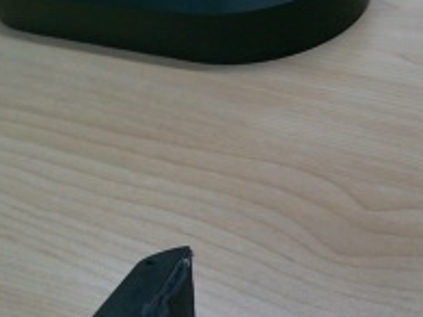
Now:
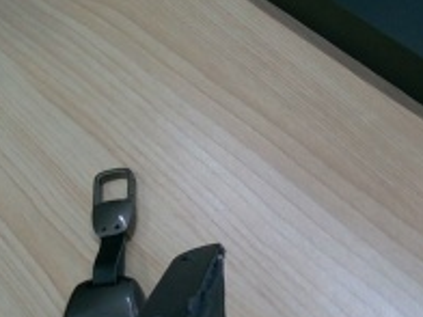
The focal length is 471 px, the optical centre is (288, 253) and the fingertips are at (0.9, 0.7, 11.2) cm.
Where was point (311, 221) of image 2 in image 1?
[93, 175]
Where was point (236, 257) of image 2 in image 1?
[16, 230]
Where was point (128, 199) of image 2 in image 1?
out of view
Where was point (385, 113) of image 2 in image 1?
[156, 77]
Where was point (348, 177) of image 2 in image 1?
[127, 132]
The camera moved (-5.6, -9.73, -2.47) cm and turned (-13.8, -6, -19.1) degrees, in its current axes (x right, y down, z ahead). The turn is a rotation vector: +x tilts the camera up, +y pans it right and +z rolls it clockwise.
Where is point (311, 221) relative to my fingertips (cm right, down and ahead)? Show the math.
Same point in image 1: (93, 175)
Lens distortion: small
Corrected for the turn = (93, 175) rotated by (13.8, 6, 19.1) degrees = (191, 2)
Disparity in y = 2 - 221 = -219 px
Pixels from centre = 2 - 253 = -251 px
Depth = (focal length × move down - pixels from centre × move ahead) / disparity = (471 × (-9.73) - (-251) × (-2.47)) / (-219) = (-4582.83 - 619.97) / (-219) = -5202.8 / (-219) = 23.8 cm
Right of the camera = (x - centre x) × depth / focal length = (311 - 288) × 23.8 / 471 = 1.2 cm
Down from the camera = (y - centre y) × depth / focal length = (221 - 253) × 23.8 / 471 = -1.6 cm
Offset = (right, down, depth) - fingertips = (1.2, -1.6, 23.8) - (0.9, 0.7, 11.2) = (0.3, -2.3, 12.6) cm
Is that point where the fingertips would close? no
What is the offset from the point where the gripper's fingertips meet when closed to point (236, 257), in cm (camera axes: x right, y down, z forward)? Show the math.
Same point in image 1: (16, 230)
Lens distortion: small
Corrected for the turn = (16, 230) rotated by (13.8, 6, 19.1) degrees = (104, 36)
Disparity in y = 36 - 257 = -221 px
Pixels from centre = 36 - 253 = -217 px
Depth = (focal length × move down - pixels from centre × move ahead) / disparity = (471 × (-9.73) - (-217) × (-2.47)) / (-221) = (-4582.83 - 535.99) / (-221) = -5118.82 / (-221) = 23.2 cm
Right of the camera = (x - centre x) × depth / focal length = (236 - 288) × 23.2 / 471 = -2.6 cm
Down from the camera = (y - centre y) × depth / focal length = (257 - 253) × 23.2 / 471 = 0.2 cm
Offset = (right, down, depth) - fingertips = (-2.6, 0.2, 23.2) - (0.9, 0.7, 11.2) = (-3.5, -0.5, 12.0) cm
Is that point where the fingertips would close? no
